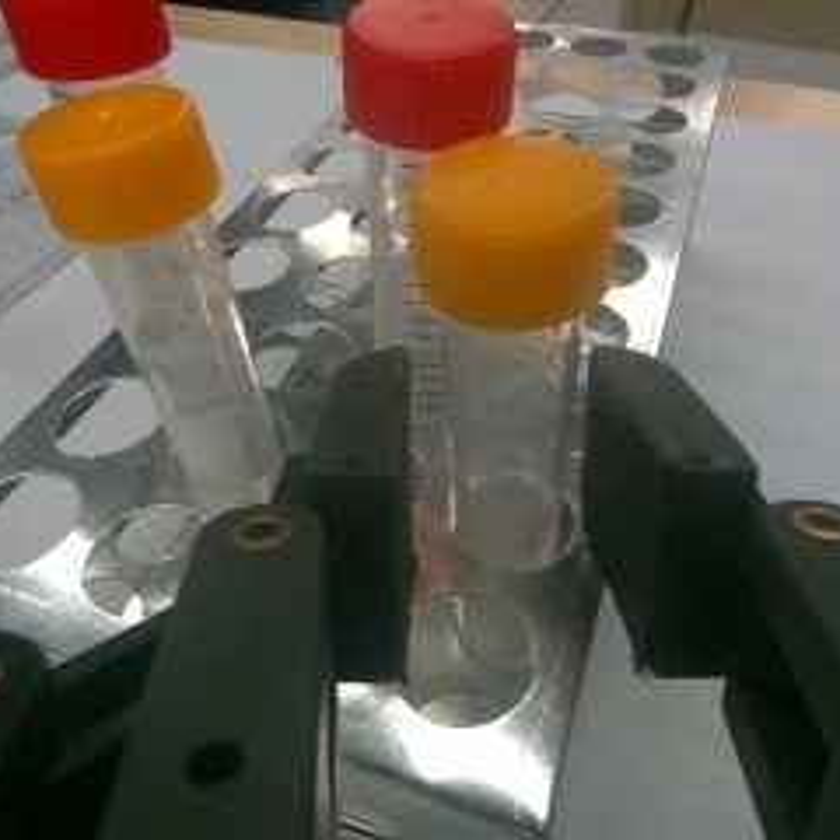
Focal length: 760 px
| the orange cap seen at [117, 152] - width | 2 centimetres |
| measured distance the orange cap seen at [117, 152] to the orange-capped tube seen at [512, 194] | 5 centimetres |
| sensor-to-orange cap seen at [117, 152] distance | 8 centimetres |
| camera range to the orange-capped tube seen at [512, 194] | 7 centimetres |
